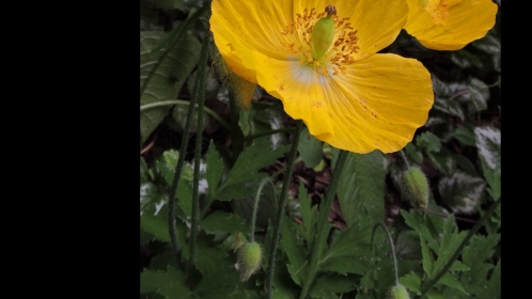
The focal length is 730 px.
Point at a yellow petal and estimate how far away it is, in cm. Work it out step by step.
Position in the image: (355, 100)
Edges: (261, 83), (429, 107)
Apparent size = √((429 - 261)² + (107 - 83)²) = 170 px
True size ≈ 5.7 cm
Depth = focal length × true size / apparent size = 730 × 5.7 / 170 = 24.5 cm
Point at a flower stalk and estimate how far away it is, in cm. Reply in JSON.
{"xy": [279, 221], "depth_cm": 25.3}
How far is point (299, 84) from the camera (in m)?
0.253
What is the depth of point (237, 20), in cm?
23.7
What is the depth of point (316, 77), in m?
0.258
